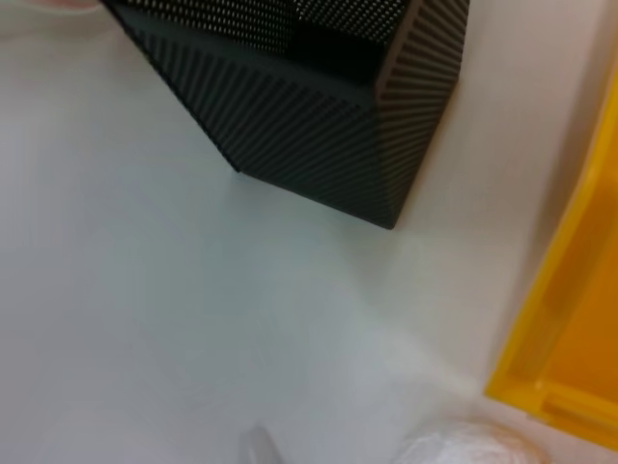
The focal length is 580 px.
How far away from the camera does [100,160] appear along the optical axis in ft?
0.841

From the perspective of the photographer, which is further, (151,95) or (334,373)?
(151,95)

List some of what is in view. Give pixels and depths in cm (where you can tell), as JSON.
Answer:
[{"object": "paper ball", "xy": [463, 446], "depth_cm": 17.7}, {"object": "trash can", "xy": [570, 320]}, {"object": "pen holder", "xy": [309, 107], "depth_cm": 14.8}]

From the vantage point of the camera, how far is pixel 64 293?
0.242 m

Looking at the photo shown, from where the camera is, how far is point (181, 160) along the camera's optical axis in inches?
9.82

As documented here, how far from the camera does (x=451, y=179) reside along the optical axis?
0.745 feet

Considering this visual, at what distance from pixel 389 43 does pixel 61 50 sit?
0.667ft

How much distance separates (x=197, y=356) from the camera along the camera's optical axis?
0.224 m

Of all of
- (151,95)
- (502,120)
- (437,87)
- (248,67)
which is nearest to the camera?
(248,67)

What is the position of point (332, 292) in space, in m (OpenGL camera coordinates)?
(0.007, -0.022, -0.222)

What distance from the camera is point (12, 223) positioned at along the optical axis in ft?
0.837

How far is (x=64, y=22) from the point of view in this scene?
28.0 cm

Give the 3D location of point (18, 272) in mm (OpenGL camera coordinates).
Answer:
(-124, -16, -248)

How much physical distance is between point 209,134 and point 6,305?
4.68 inches

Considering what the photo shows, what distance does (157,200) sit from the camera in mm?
246

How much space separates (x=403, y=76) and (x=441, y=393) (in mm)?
113

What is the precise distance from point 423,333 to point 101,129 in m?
0.164

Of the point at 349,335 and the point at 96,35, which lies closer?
the point at 349,335
